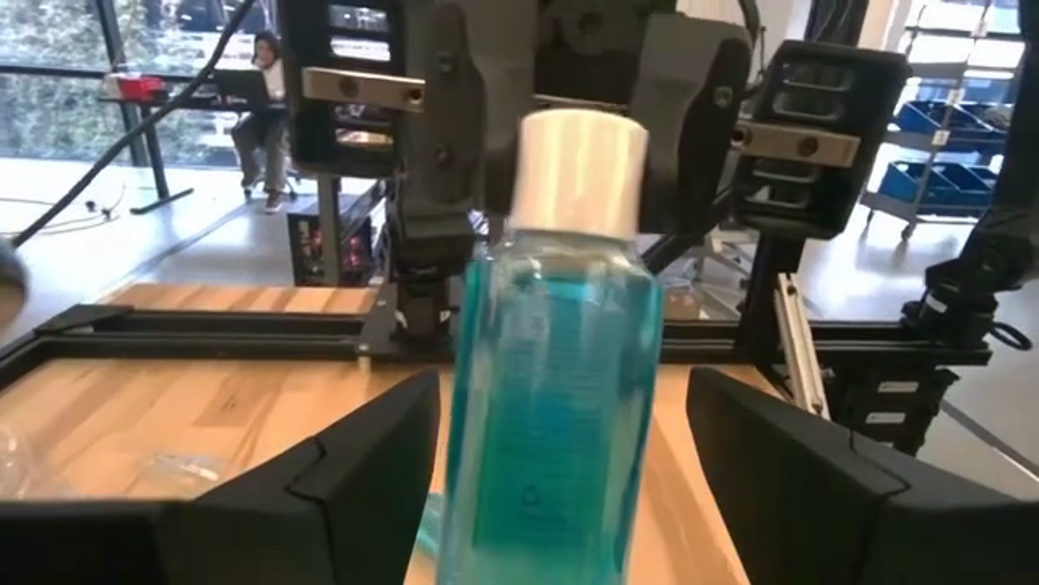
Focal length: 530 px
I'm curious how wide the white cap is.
2.1 centimetres
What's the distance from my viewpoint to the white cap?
8.5 centimetres
